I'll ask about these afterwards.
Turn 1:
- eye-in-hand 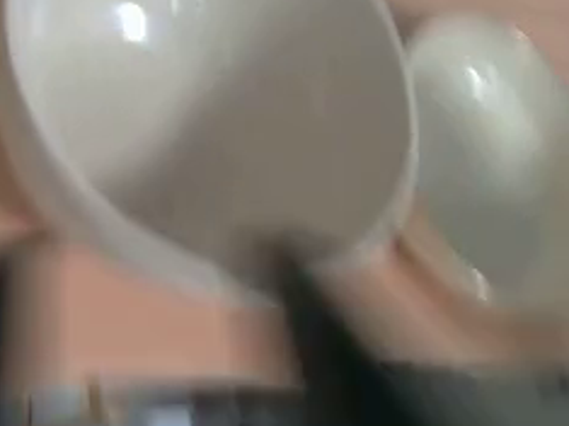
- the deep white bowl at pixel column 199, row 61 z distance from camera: 11.4 in
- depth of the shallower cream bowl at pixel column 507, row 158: 16.7 in
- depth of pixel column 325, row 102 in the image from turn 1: 11.2 in
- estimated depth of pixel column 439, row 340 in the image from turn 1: 13.3 in
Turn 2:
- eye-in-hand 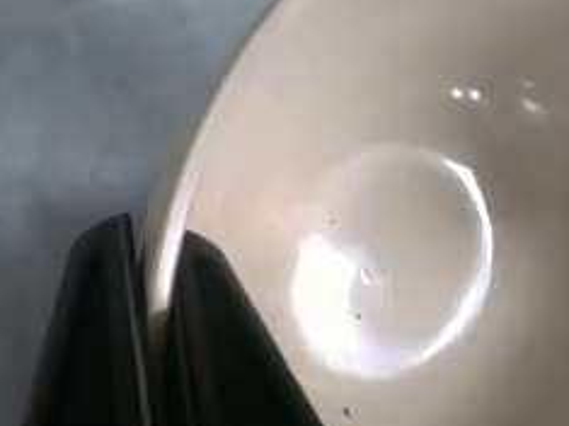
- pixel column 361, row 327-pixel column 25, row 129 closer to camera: Pixel column 361, row 327
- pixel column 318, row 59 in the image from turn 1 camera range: 11.3 in
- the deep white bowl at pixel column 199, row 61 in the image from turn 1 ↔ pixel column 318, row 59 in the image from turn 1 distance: 1.6 in
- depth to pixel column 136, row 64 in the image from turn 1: 11.0 in
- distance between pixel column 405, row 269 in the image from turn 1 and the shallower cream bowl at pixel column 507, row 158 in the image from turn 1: 4.4 in
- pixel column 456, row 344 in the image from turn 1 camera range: 13.5 in
